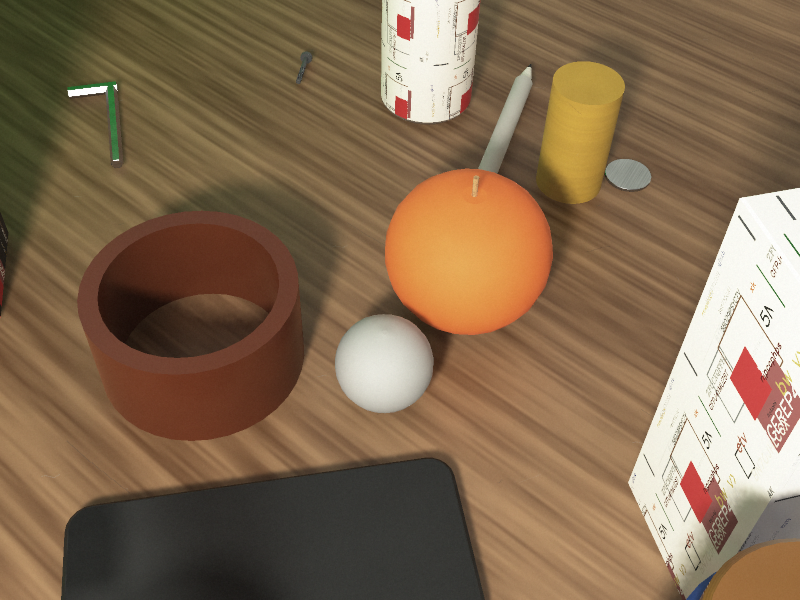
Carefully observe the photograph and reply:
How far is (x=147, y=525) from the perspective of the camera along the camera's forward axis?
0.383 metres

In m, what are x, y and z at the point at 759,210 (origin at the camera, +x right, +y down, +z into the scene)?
(0.104, -0.026, 0.281)

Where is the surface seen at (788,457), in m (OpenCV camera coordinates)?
(0.114, 0.046, 0.284)

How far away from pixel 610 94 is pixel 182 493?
27.5 cm

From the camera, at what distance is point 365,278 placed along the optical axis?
48.3 centimetres

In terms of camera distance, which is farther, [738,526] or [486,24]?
[486,24]

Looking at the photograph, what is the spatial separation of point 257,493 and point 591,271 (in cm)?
20.4

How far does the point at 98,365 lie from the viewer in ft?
1.341

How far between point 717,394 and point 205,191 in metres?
0.303

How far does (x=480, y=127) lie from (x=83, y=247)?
0.754ft

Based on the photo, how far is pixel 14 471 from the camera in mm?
407

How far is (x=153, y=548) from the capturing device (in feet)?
1.237

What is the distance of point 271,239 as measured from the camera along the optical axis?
0.432 meters

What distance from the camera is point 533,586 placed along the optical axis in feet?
1.244

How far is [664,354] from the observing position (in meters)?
0.456

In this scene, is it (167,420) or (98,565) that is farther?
(167,420)

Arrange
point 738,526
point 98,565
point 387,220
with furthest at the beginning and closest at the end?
1. point 387,220
2. point 98,565
3. point 738,526
